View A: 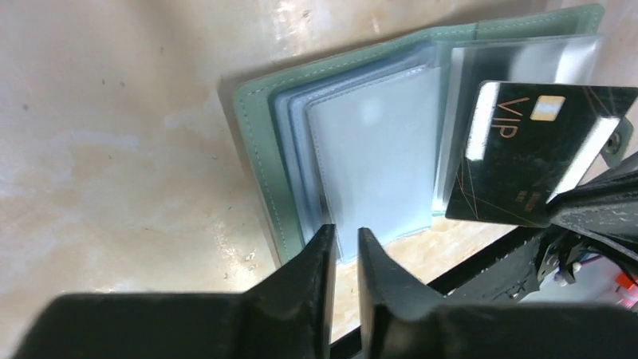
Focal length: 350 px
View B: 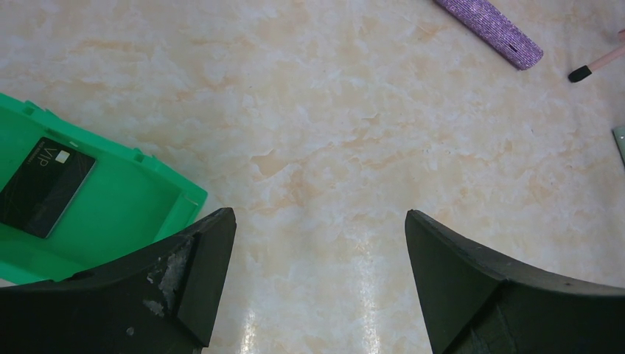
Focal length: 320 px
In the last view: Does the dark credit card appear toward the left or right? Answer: Left.
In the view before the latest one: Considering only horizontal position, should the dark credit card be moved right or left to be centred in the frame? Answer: Left.
